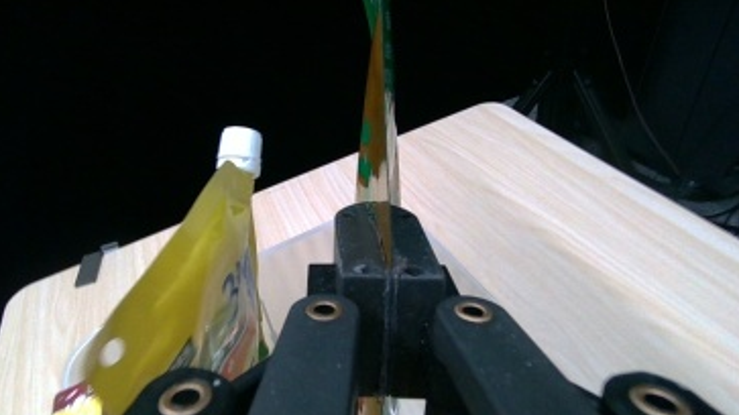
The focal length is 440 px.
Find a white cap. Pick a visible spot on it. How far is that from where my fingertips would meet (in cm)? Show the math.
Where the fingertips would meet: pixel (362, 239), depth ≈ 11.2 cm
White cap: pixel (239, 149), depth ≈ 20.9 cm
Ahead = object depth − fingertip depth = 20.9 − 11.2 = 9.7 cm
Right of the fingertips ≈ -5.0 cm
Down from the fingertips ≈ -3.5 cm
Straight-line distance = √(ahead² + right² + down²) = √(9.7² + (-5.0)² + (-3.5)²) = 11.5 cm
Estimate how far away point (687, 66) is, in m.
1.066
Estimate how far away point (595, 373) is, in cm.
28.8
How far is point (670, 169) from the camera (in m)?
1.193
